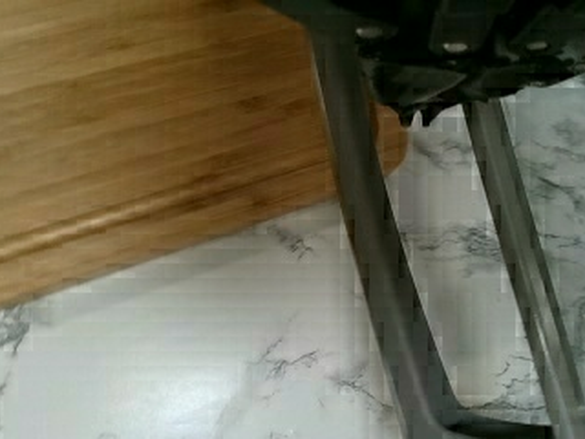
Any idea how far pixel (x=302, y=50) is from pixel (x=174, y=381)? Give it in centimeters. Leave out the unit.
16.2

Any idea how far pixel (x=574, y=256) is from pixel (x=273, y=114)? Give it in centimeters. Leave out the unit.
17.2

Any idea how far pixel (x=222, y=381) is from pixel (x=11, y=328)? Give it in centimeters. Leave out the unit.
9.0

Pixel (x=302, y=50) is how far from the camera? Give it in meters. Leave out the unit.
0.268

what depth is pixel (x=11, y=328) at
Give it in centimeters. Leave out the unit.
24.5

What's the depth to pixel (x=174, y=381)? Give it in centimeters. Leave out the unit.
24.9

